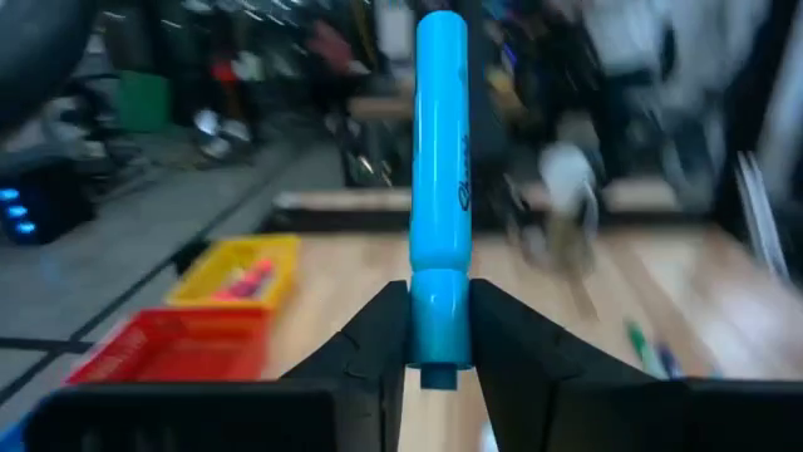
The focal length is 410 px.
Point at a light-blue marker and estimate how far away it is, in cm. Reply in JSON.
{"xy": [442, 161], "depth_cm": 11.5}
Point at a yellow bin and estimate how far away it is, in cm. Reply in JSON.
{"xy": [235, 255], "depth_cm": 58.1}
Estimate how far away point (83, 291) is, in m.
2.18
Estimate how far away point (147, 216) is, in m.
3.11
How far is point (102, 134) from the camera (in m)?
3.81
